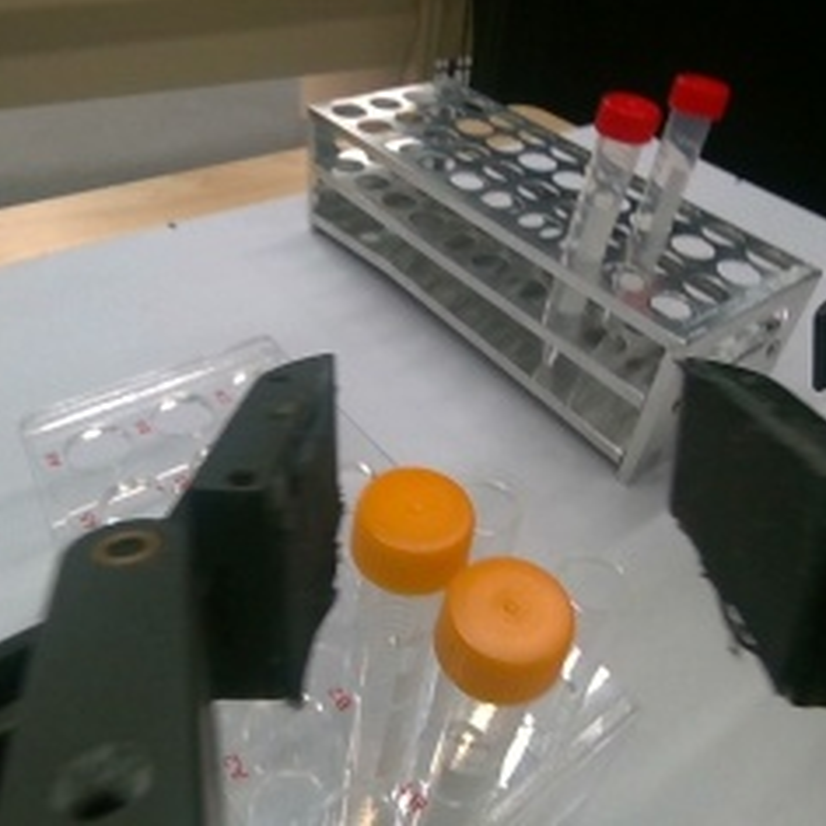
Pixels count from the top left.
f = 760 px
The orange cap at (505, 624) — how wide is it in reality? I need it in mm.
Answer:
21 millimetres
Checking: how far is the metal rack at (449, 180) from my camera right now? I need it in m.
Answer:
0.346 metres
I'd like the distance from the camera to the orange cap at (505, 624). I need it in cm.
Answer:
11.4 centimetres
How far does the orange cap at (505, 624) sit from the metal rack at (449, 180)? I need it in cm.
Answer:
26.9 centimetres
